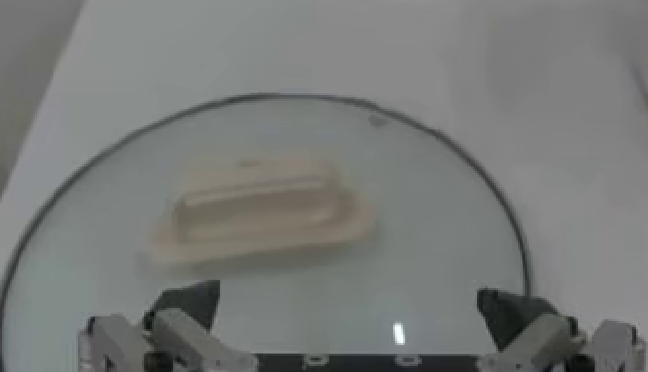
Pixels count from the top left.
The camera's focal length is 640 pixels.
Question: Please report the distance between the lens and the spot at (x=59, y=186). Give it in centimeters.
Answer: 39.5 centimeters, roughly.

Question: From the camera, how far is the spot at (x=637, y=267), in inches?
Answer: Somewhere near 13.4 inches.

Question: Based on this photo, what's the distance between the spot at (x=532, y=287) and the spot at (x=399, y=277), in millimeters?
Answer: Roughly 67 millimeters in a straight line.

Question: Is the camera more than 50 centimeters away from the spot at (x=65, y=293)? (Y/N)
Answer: N

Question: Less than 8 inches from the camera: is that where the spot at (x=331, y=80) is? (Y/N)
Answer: N

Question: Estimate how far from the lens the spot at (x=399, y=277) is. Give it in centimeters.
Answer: The depth is 33.5 centimeters.

